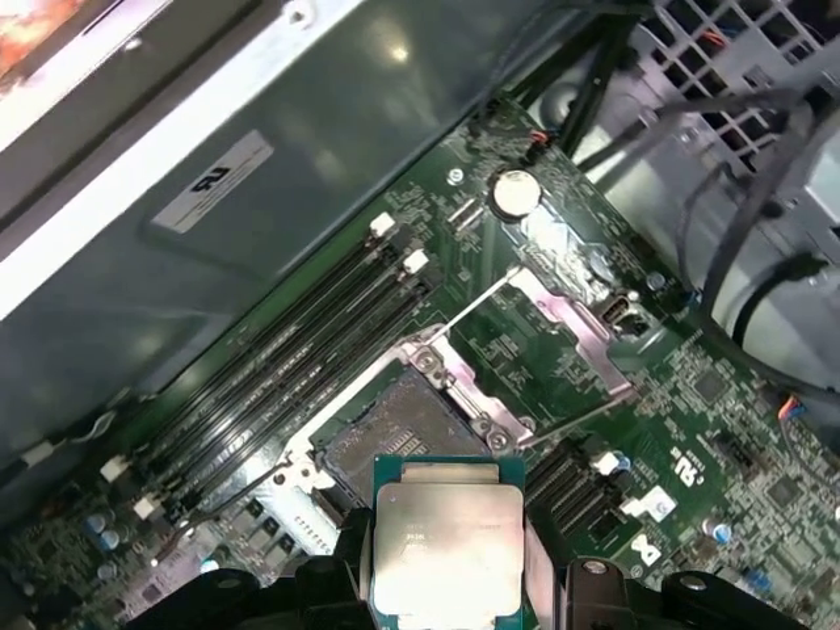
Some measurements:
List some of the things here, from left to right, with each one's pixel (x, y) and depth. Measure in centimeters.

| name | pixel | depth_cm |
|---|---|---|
| metal CPU socket | [448, 555] | 14.8 |
| green motherboard | [486, 302] | 23.2 |
| black cable | [500, 70] | 21.7 |
| black cable | [532, 87] | 24.9 |
| black RAM slot | [542, 477] | 22.7 |
| black RAM slot | [563, 483] | 22.7 |
| black RAM slot | [568, 520] | 22.6 |
| black cable | [584, 110] | 24.2 |
| black RAM slot | [584, 488] | 22.6 |
| black RAM slot | [607, 505] | 22.4 |
| black cable | [714, 332] | 22.1 |
| black cable | [771, 99] | 19.9 |
| black cable | [785, 424] | 23.4 |
| black cable | [796, 137] | 16.3 |
| black cable | [801, 267] | 24.4 |

